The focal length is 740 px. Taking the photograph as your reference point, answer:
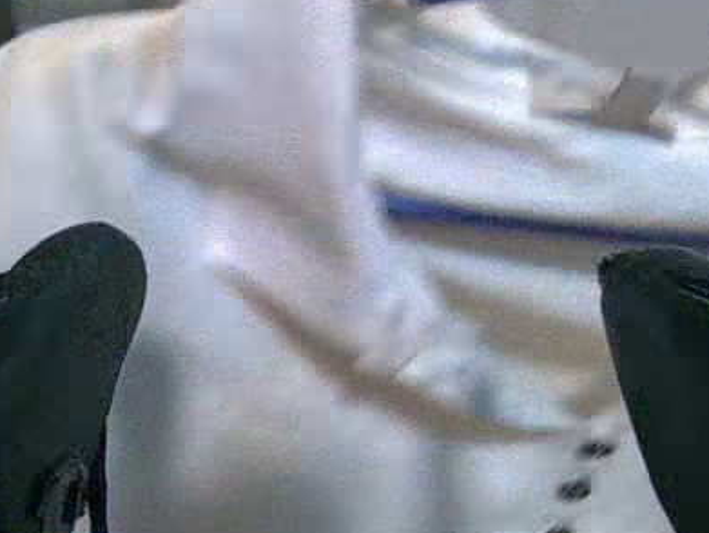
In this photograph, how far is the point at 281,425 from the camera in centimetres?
19.3

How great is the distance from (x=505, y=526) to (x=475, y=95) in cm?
14.8

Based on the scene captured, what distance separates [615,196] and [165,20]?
0.117 metres

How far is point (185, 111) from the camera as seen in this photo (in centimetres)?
15.3

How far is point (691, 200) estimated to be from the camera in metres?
0.190

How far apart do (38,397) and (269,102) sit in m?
0.094

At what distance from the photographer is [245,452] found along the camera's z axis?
0.634 feet

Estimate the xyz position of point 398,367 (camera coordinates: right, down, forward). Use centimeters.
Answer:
(1.0, 2.5, 18.4)

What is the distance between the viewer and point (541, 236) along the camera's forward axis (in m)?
0.189

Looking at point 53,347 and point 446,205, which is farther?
point 446,205

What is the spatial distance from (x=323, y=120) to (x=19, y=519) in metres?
0.101

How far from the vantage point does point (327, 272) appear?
162mm

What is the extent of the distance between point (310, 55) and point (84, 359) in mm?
84

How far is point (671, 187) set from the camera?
0.190 m

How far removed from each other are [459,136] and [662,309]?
0.331 ft

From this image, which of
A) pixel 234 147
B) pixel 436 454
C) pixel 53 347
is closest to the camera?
pixel 53 347

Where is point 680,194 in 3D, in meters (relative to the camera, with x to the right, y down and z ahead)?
(0.083, -0.018, 0.190)

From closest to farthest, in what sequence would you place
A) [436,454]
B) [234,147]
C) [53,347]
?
[53,347] < [234,147] < [436,454]

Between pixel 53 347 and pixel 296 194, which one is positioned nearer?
pixel 53 347

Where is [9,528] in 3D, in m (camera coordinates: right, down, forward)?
(-0.032, 0.024, 0.067)

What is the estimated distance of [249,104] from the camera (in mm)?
153

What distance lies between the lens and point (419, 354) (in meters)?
0.181
